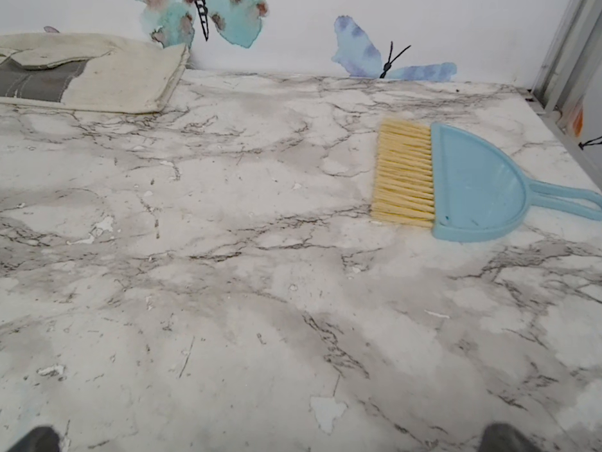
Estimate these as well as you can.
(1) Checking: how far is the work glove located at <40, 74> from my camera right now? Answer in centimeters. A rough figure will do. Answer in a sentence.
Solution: In camera coordinates, the work glove located at <40, 74> has a depth of 37 centimeters.
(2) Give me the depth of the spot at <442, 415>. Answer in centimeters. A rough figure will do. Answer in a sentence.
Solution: The z-distance from the camera to the spot at <442, 415> is 21 centimeters.
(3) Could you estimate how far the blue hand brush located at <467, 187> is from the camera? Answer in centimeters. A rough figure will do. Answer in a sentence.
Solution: Along the camera's viewing axis, the blue hand brush located at <467, 187> is 32 centimeters out.
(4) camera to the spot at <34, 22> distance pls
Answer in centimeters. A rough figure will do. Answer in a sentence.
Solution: The picture puts the spot at <34, 22> at a depth of 42 centimeters.
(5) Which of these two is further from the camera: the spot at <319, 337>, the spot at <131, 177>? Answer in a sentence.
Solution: Comparing the spot at <131, 177> and the spot at <319, 337>, the more distant object is the spot at <131, 177>.
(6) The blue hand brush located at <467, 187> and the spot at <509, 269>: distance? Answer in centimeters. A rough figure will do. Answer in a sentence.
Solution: In the real scene, the blue hand brush located at <467, 187> and the spot at <509, 269> are separated by 7 centimeters, point to point.
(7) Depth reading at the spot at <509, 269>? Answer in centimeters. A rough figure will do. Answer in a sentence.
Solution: From the viewpoint of this photo, the spot at <509, 269> is 28 centimeters away.
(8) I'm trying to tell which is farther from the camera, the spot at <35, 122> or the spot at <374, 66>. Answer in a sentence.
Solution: Of the spot at <35, 122> and the spot at <374, 66>, the more remote from the camera is the spot at <374, 66>.
